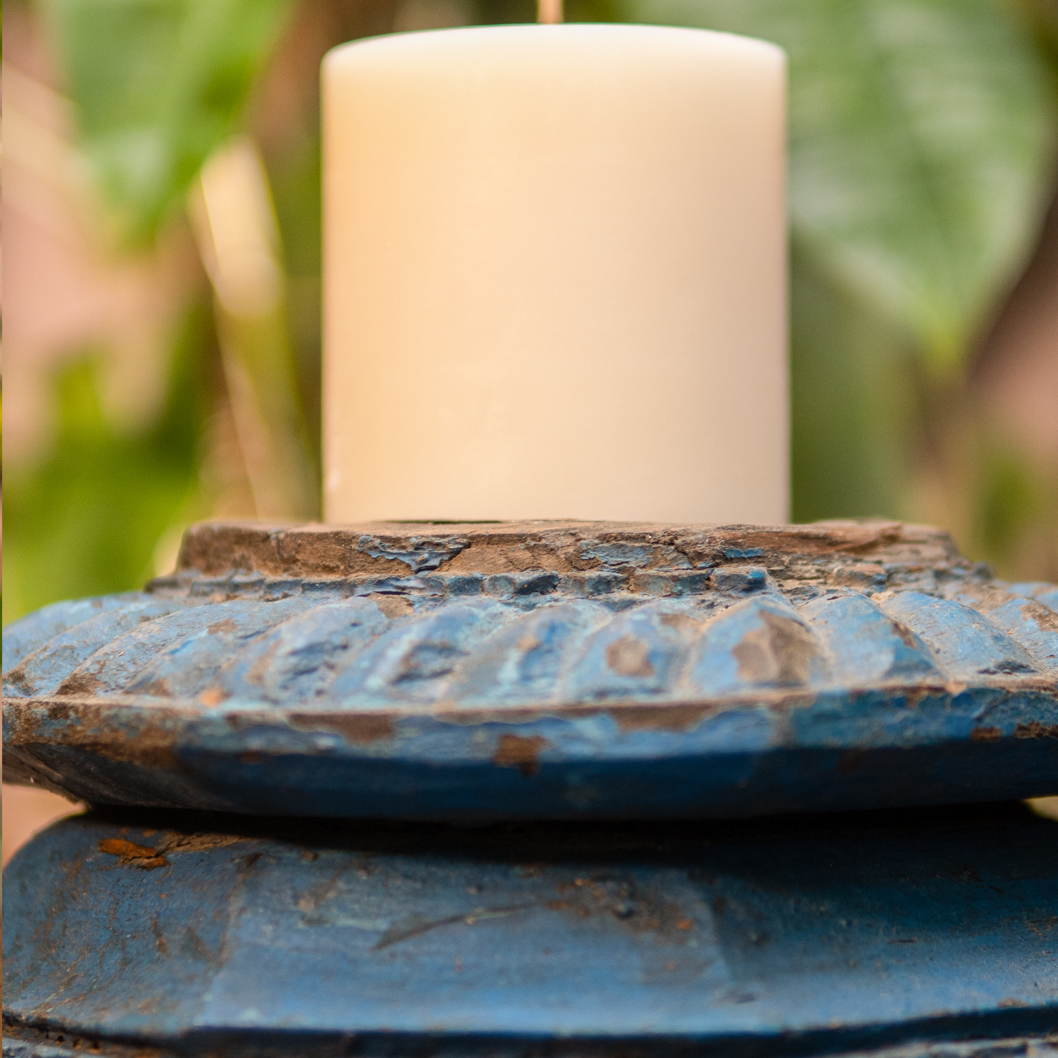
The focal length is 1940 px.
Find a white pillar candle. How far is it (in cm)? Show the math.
Pixel: (555, 274)
Opposite edges: (551, 28), (564, 515)
Apparent size = √((564 − 551)² + (515 − 28)²) = 487 px
True size ≈ 7.7 cm
Depth = focal length × true size ÷ apparent size = 1940 × 7.7 ÷ 487 = 30.7 cm
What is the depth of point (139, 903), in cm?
27.4
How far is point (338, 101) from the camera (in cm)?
32.4
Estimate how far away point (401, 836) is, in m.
0.26
